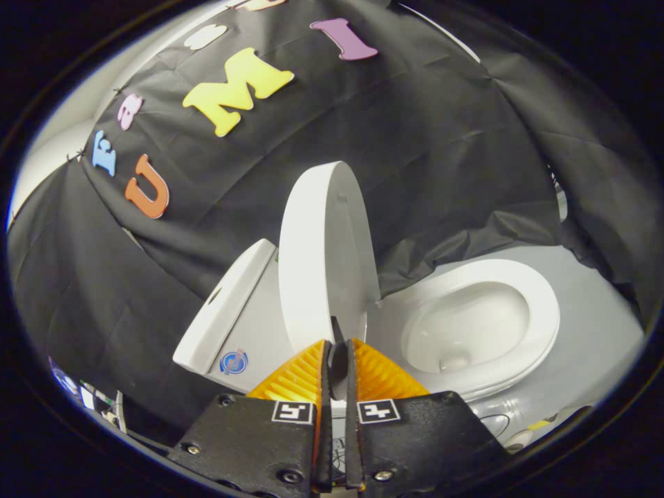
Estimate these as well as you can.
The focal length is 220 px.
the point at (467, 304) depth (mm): 401
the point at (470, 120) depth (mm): 597
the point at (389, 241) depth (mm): 1067
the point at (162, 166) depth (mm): 758
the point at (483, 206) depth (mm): 837
